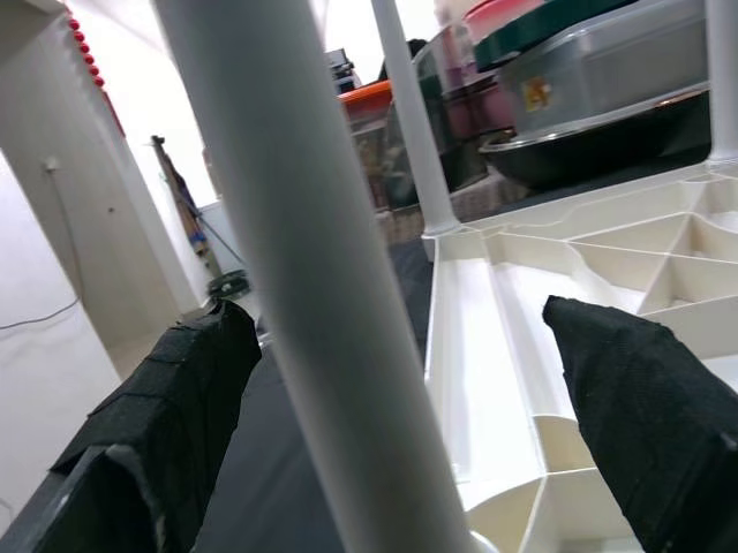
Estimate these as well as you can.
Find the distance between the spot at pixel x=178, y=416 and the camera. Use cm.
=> 6.8 cm from the camera.
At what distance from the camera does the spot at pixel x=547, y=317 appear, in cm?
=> That's 10.1 cm.
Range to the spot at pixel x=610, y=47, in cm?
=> 63.6 cm, roughly.
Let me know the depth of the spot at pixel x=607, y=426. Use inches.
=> Close to 3.2 in.
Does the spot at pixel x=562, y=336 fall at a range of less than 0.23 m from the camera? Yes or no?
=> Yes
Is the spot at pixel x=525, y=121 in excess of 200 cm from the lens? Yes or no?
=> No
